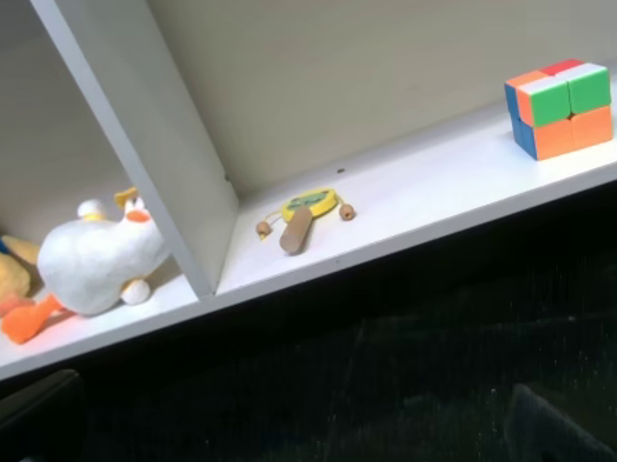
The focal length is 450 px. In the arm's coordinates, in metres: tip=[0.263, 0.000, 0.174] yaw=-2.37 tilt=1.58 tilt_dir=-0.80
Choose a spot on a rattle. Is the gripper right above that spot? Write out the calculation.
Rattle: pixel (302, 219)
Going straight down, the gripper lands: below the image
Error right in the image ~ -0.033 m
Error up in the image ~ 0.256 m
Image right, in the arm's axes = (cos(yaw), sin(yaw)) = (cos(-2.37), sin(-2.37)) = (-0.717, -0.697)
Image up, in the arm's axes = (-sin(yaw), cos(yaw)) = (0.697, -0.717)
Move = error right * image right + error up * image up = -0.033 * (-0.717, -0.697) + 0.256 * (0.697, -0.717) = (0.202, -0.161) m
Target = tip + move = (0.263, 0.000) + (0.202, -0.161) = (0.465, -0.161) m
Length of the move = sqrt(0.202**2 + (-0.161)**2) = 0.258 m
Lined up (within 0.02 m)? 0.258 >= 0.02, so no
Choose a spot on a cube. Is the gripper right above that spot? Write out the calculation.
Cube: pixel (561, 108)
Going straight down, the gripper lands: below the image
Error right in the image ~ 0.163 m
Error up in the image ~ 0.242 m
Image right, in the arm's axes = (cos(yaw), sin(yaw)) = (cos(-2.37), sin(-2.37)) = (-0.717, -0.697)
Image up, in the arm's axes = (-sin(yaw), cos(yaw)) = (0.697, -0.717)
Move = error right * image right + error up * image up = 0.163 * (-0.717, -0.697) + 0.242 * (0.697, -0.717) = (0.052, -0.287) m
Target = tip + move = (0.263, 0.000) + (0.052, -0.287) = (0.315, -0.287) m
Length of the move = sqrt(0.052**2 + (-0.287)**2) = 0.292 m
Lined up (within 0.02 m)? 0.292 >= 0.02, so no
